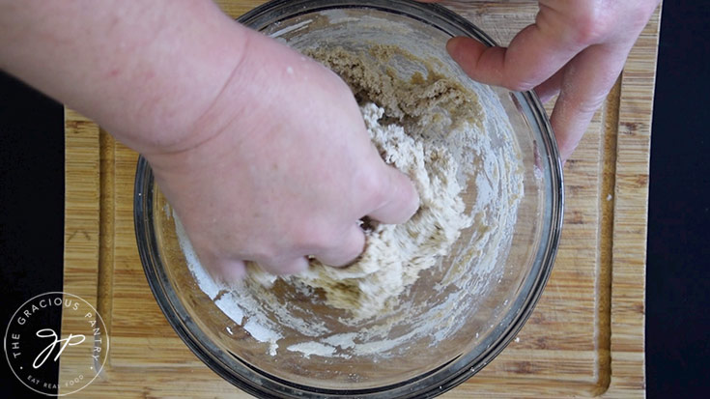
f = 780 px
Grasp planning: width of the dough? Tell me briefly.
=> Looks like 117 millimetres.
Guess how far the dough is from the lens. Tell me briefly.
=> The camera is 392 millimetres from the dough.
